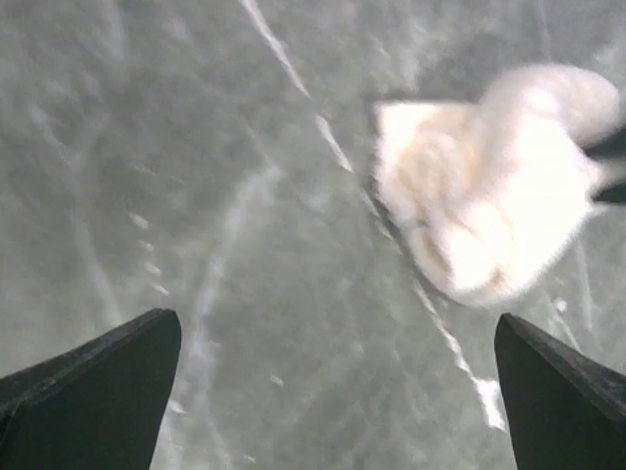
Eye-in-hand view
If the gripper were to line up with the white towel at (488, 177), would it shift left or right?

Right, as far as I can tell.

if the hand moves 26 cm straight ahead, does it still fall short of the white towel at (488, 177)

no

